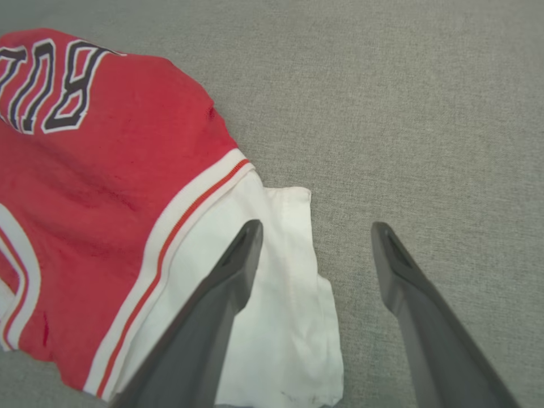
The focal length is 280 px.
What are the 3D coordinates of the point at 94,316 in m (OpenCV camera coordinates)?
(-0.099, 0.063, 0.168)

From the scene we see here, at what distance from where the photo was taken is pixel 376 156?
179 millimetres

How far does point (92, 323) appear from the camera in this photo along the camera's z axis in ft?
0.54

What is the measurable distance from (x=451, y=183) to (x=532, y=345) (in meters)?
0.10

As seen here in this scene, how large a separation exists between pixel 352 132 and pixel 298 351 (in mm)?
140

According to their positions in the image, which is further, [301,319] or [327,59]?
[327,59]

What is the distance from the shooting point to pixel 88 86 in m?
0.18

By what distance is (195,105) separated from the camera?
181 mm

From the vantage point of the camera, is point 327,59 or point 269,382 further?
point 327,59

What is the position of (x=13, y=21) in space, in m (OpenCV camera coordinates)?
(-0.316, -0.224, 0.358)

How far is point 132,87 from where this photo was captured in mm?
178

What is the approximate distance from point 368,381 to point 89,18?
42.7 centimetres

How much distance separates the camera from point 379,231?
0.09m

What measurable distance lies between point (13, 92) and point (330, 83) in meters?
0.21

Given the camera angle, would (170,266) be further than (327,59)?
No

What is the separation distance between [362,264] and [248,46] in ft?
0.69

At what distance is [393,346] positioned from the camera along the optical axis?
0.14 meters

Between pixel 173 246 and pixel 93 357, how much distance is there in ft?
0.23

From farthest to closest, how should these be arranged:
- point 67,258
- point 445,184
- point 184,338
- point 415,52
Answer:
point 415,52
point 67,258
point 445,184
point 184,338

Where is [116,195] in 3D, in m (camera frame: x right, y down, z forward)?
(-0.091, -0.005, 0.176)

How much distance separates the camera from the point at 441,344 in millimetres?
58

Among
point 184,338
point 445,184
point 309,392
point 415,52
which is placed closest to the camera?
point 184,338

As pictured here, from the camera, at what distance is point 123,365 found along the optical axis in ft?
0.51
